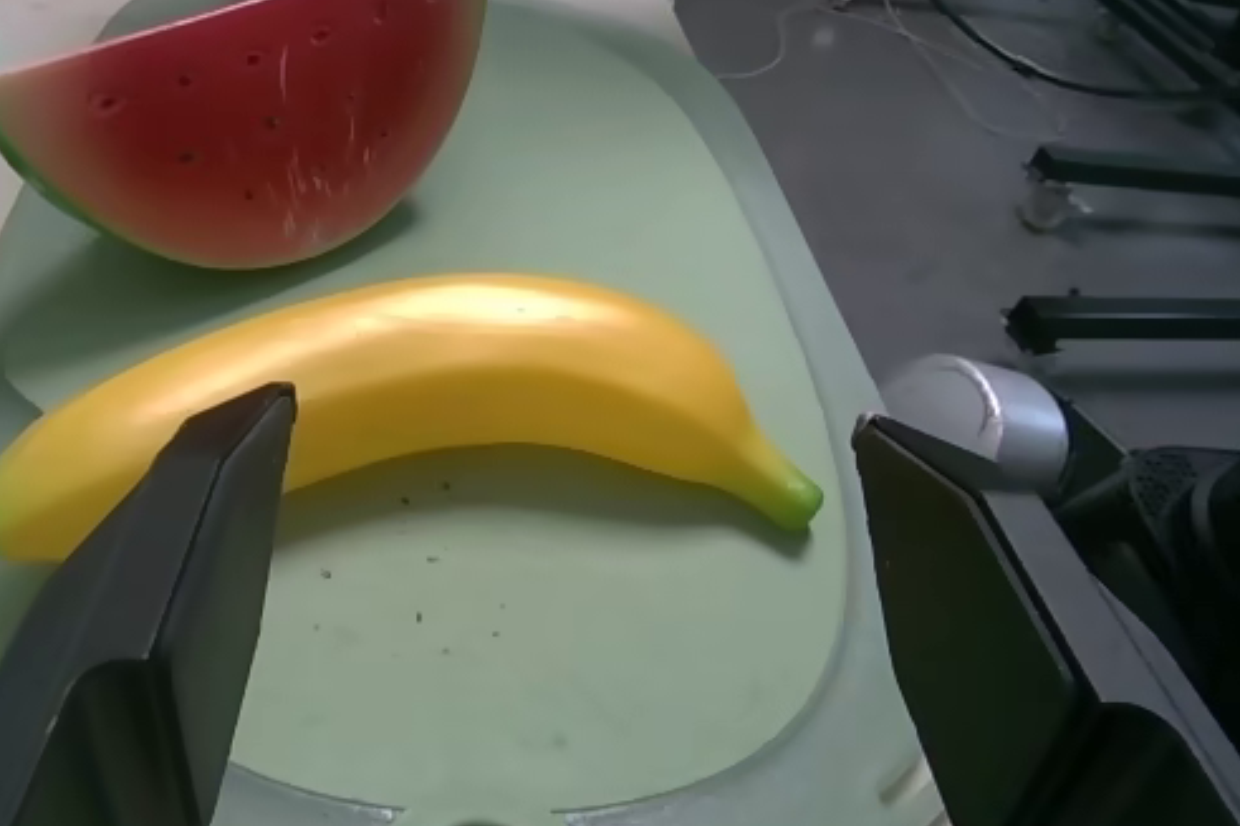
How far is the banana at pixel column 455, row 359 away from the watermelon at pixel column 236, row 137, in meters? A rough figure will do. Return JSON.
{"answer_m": 0.08}

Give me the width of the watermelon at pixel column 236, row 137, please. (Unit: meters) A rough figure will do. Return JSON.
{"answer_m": 0.06}

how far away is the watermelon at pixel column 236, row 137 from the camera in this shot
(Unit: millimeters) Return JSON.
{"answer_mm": 224}

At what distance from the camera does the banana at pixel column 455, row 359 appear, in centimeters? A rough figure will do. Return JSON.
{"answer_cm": 20}

